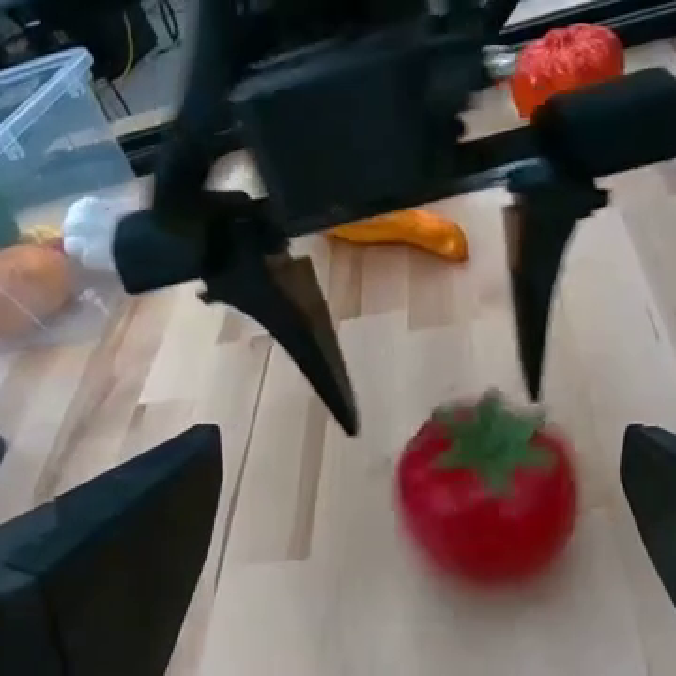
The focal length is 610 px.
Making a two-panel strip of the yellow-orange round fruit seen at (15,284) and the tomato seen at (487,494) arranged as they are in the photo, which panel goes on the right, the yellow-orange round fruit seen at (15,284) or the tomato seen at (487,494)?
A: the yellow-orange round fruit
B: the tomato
B: the tomato
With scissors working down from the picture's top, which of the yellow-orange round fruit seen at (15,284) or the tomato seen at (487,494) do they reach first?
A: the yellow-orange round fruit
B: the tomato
A: the yellow-orange round fruit
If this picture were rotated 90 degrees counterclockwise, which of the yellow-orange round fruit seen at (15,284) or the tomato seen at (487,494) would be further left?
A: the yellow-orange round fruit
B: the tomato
A: the yellow-orange round fruit
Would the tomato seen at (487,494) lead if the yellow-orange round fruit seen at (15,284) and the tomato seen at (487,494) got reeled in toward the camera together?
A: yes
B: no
A: yes
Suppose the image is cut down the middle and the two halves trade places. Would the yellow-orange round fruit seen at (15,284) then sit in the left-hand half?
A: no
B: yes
A: no
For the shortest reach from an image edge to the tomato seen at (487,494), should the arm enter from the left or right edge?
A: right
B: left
A: right
